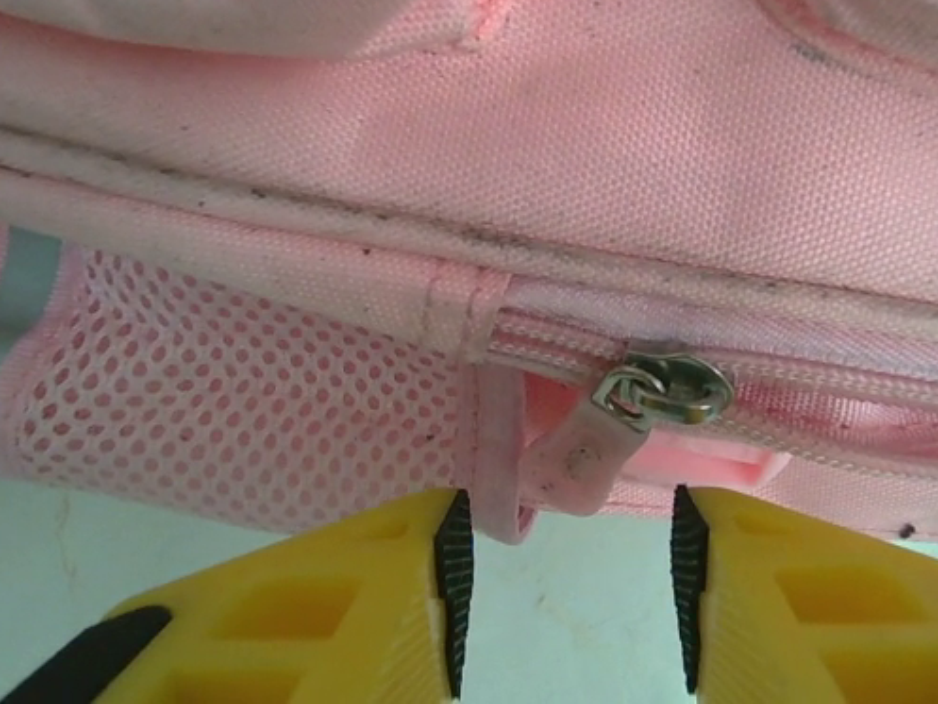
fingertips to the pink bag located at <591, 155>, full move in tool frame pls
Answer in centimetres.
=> 0.2 right / 4.6 up / 0.9 forward
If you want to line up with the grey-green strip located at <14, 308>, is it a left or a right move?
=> left
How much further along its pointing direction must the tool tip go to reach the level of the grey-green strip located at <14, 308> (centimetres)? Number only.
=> 2.4
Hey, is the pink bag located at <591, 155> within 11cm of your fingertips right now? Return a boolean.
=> true
